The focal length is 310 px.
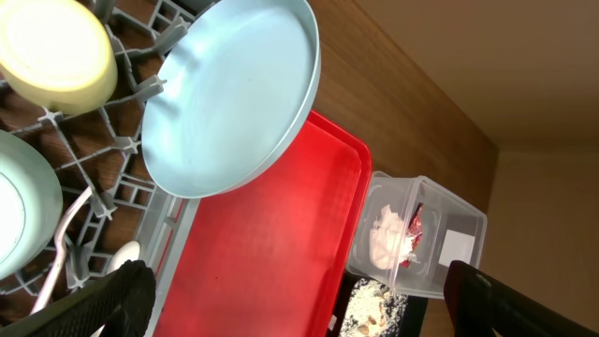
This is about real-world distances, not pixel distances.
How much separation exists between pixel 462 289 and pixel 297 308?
41.8 centimetres

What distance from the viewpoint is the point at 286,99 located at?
0.224 meters

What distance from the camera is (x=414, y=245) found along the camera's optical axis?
602 millimetres

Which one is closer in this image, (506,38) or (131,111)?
(131,111)

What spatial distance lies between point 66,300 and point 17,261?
17.6 centimetres

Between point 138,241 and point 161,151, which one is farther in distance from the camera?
point 138,241

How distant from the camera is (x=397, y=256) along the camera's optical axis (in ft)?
1.492

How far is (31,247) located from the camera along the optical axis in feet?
0.630

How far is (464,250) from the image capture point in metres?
0.653

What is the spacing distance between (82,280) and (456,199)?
0.550 metres

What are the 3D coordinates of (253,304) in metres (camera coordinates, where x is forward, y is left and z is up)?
(0.411, 0.064, -0.184)

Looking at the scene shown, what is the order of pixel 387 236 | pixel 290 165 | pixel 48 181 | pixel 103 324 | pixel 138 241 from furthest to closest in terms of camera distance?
pixel 387 236
pixel 290 165
pixel 138 241
pixel 48 181
pixel 103 324

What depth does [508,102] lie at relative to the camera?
2.144 feet

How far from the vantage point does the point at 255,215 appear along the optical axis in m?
0.403

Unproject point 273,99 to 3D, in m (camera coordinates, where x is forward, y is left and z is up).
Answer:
(0.233, 0.021, 0.053)

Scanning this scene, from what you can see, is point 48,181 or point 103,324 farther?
point 48,181

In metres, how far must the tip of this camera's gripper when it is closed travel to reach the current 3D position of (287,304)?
0.391

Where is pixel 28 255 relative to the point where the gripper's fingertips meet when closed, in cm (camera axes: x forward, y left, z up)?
(9.8, 17.4, -2.2)

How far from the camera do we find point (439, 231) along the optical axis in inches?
27.45

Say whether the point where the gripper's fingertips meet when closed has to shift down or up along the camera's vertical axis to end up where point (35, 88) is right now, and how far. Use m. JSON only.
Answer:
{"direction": "up", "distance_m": 0.081}

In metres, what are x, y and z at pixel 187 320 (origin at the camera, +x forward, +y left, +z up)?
(0.355, 0.133, -0.178)

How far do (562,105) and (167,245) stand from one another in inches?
29.72

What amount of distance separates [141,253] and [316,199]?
0.837ft

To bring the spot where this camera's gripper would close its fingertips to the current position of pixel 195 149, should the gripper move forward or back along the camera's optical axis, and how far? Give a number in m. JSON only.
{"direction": "forward", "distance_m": 0.169}

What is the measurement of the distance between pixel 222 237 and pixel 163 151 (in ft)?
0.495

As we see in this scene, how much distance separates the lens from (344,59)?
487 mm

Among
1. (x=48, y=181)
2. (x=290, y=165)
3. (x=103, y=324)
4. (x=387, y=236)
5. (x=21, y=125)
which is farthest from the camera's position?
(x=387, y=236)
